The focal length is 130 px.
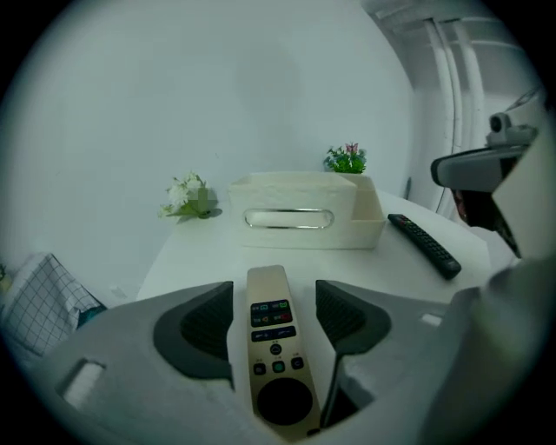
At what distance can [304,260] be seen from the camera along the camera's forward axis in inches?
7.38

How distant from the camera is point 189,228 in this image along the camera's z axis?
284 mm

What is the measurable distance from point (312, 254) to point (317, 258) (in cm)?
1.2

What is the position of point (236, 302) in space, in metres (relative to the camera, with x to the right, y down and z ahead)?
(-0.047, 0.092, 0.130)

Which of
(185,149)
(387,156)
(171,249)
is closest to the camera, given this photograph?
(171,249)

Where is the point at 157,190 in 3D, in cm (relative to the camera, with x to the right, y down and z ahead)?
(-38.5, -9.7, 32.5)

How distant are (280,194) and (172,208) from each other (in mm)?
261

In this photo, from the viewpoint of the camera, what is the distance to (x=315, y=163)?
48.8 centimetres

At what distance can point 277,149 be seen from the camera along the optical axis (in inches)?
16.44

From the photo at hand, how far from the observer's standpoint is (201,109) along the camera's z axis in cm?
28.2

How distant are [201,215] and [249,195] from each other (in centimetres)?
23.0

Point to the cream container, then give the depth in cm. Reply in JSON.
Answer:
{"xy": [300, 213], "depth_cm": 18.5}

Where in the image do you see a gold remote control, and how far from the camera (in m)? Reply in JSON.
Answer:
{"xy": [271, 340], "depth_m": 0.077}

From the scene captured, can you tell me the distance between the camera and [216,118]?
310 millimetres

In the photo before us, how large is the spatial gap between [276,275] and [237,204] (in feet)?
0.370

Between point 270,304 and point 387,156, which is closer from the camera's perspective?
point 270,304

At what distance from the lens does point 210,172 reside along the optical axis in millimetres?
373

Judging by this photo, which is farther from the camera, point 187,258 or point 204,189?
point 204,189

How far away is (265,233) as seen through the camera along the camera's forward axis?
203mm
